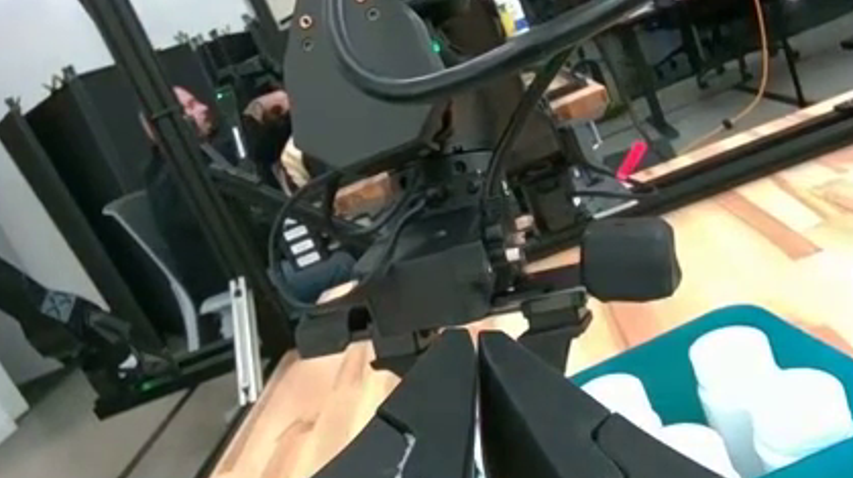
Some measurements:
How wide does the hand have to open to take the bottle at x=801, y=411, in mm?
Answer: 36 mm.
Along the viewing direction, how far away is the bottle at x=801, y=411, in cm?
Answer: 25.9 cm.
